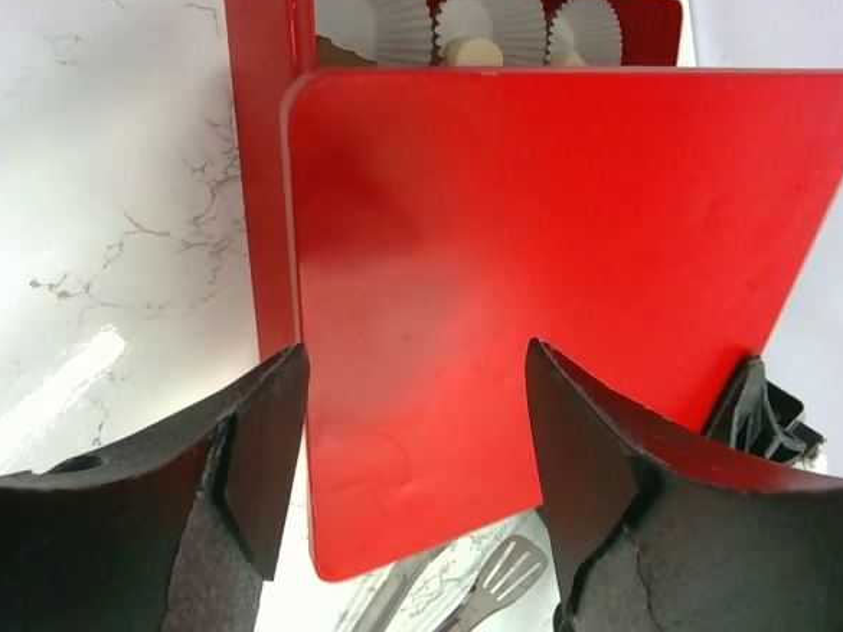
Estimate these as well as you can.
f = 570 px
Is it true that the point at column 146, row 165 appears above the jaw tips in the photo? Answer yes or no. yes
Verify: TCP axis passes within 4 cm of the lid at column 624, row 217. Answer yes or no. no
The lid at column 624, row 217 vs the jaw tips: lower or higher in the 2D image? higher
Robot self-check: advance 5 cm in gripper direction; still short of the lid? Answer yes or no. yes
